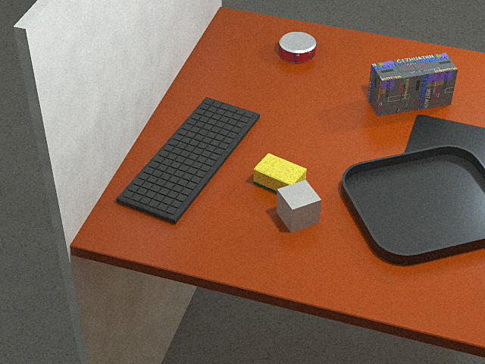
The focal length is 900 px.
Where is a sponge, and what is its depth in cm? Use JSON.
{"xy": [277, 173], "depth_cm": 173.0}
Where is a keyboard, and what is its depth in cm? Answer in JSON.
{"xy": [188, 160], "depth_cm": 179.2}
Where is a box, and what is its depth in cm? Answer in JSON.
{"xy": [411, 83], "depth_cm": 188.6}
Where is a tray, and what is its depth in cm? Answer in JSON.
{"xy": [419, 203], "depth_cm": 172.0}
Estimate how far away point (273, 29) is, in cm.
217.0
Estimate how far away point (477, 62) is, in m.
2.07
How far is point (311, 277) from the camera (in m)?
1.59
